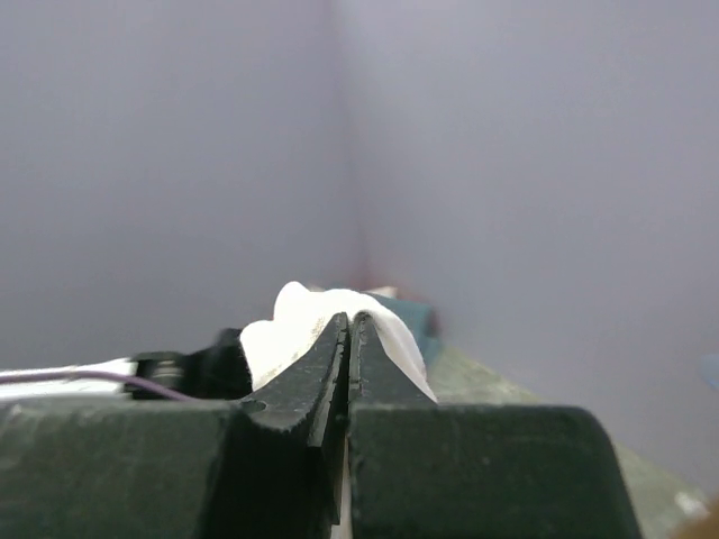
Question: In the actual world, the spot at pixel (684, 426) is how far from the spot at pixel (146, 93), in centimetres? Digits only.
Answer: 102.9

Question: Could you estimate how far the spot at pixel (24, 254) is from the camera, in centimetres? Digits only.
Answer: 70.6

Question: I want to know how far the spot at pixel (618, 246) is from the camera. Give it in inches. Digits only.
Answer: 25.6

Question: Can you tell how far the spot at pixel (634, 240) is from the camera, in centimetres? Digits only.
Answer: 62.8

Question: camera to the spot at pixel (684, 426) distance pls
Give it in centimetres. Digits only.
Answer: 68.2

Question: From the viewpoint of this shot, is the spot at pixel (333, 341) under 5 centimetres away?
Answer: no

